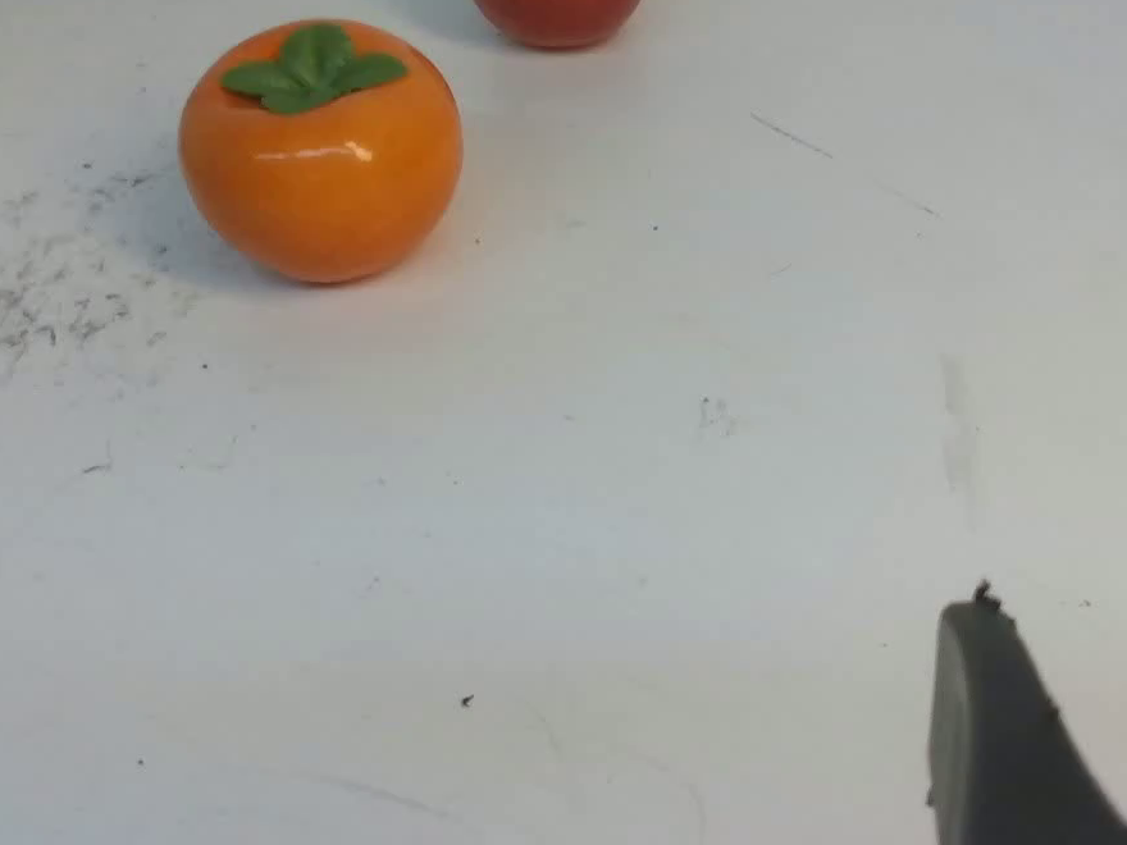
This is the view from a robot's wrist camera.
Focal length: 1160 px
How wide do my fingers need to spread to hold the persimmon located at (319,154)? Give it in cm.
8.1 centimeters

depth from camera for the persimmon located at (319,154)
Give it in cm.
32.7 centimeters

